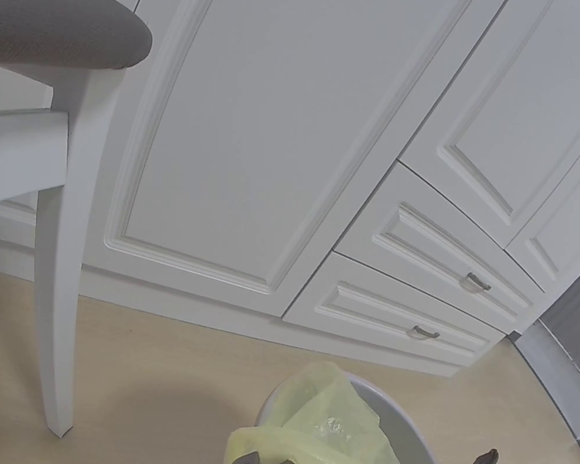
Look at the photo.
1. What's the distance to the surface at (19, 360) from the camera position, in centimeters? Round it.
31
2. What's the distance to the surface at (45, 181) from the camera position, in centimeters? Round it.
13
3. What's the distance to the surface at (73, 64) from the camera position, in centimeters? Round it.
10
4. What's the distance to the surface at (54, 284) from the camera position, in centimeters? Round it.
17
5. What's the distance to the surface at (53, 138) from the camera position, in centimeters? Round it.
12
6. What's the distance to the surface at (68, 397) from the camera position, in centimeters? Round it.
24
